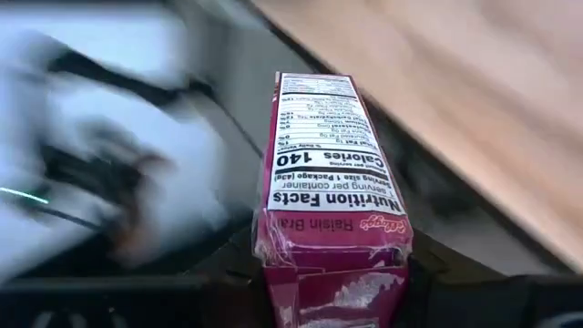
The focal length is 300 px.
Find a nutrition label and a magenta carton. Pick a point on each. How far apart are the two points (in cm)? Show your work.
Nutrition label: pixel (331, 176), depth ≈ 8.3 cm
Magenta carton: pixel (332, 237), depth ≈ 6.8 cm
Offset in the image plane ≈ 1.3 cm
Depth offset = 8.3 − 6.8 = 1.5 cm
Total distance = √(offset in the image plane² + depth offset²) = √(1.3² + 1.5²) = 2.0 cm
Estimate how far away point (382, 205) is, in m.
0.076
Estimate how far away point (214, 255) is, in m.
0.067
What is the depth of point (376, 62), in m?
0.363
